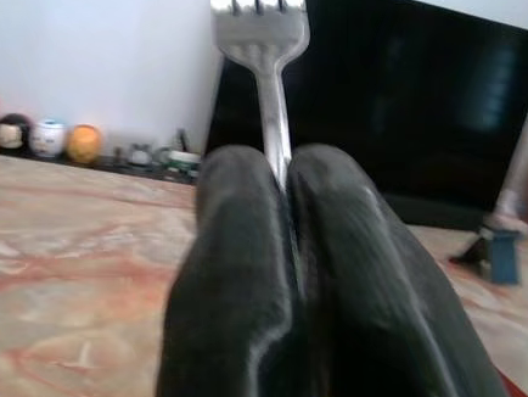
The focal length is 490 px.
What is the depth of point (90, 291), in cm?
47.2
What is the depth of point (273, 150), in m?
0.105
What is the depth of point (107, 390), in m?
0.347
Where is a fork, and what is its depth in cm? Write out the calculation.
Location: (260, 17)
Edge pixels: (216, 42), (308, 32)
Size in the image = √((308 − 216)² + (42 − 32)²) = 93 px
Real size ≈ 2.2 cm
Depth = focal length × real size ÷ size in the image = 490 × 2.2 ÷ 93 = 11.6 cm
